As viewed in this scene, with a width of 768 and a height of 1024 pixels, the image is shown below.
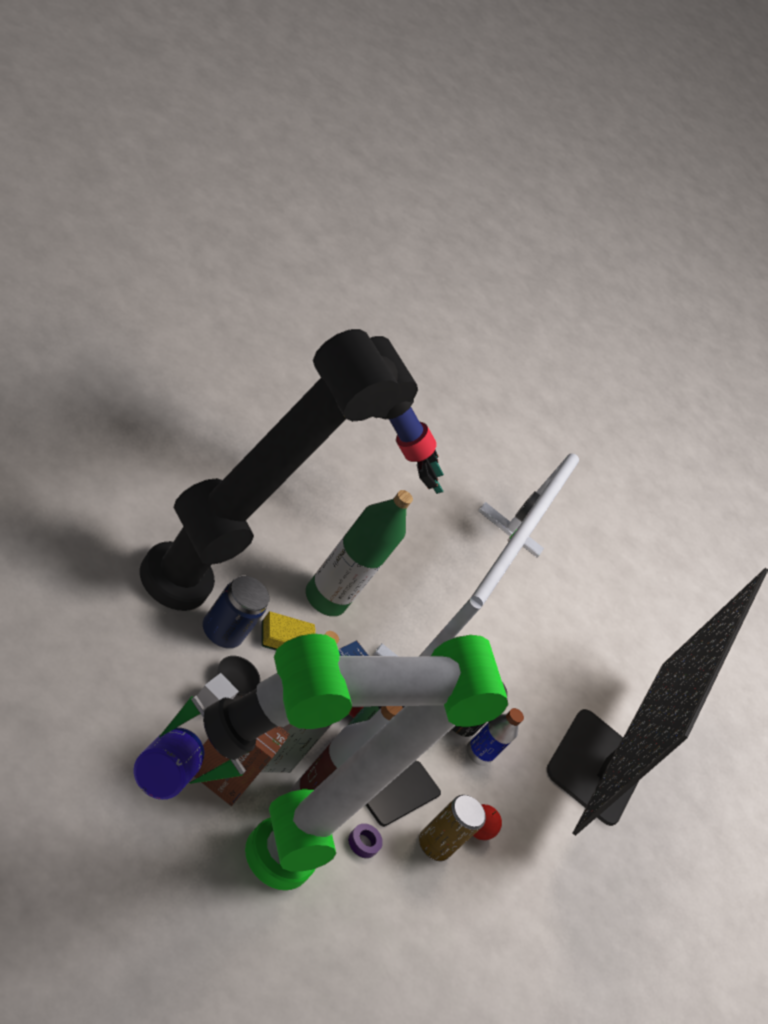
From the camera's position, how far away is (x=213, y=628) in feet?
9.206

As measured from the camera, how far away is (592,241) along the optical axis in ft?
14.377

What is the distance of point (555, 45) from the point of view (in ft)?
16.560

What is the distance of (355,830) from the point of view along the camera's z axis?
8.851 feet

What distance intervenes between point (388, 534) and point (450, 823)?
1.697 feet

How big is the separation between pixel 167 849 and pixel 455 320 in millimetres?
1711

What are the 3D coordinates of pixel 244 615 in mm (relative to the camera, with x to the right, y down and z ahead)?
(-240, 178, 2764)

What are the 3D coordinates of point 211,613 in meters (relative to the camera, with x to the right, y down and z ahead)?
(-0.301, 0.177, 2.808)

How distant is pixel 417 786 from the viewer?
2.840 metres

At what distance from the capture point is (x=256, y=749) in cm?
253.3

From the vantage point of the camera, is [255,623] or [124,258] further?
[124,258]

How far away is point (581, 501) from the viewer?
3.617m

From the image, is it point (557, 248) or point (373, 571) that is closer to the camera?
point (373, 571)

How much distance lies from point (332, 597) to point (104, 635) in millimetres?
455

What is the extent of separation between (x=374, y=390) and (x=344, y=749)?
1.881 ft

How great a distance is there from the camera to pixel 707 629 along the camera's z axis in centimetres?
309.5

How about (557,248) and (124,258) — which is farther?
(557,248)

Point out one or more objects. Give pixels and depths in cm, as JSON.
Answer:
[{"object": "monitor", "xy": [656, 725], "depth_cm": 286.7}]
